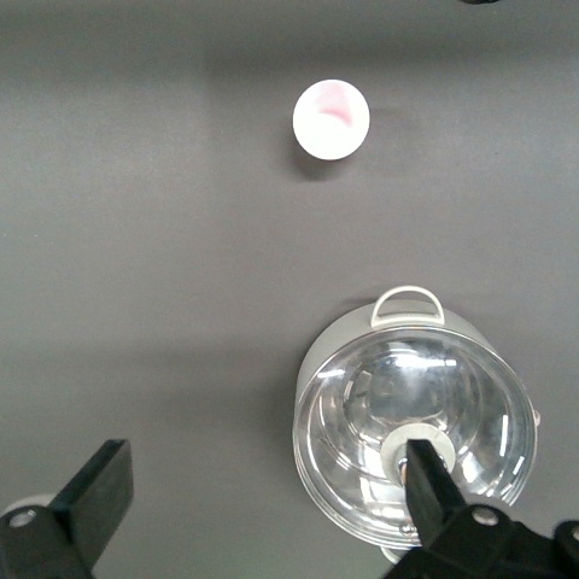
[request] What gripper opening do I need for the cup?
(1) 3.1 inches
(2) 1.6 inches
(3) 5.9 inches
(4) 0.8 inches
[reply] (1) 3.1 inches
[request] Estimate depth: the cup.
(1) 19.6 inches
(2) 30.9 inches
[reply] (1) 19.6 inches
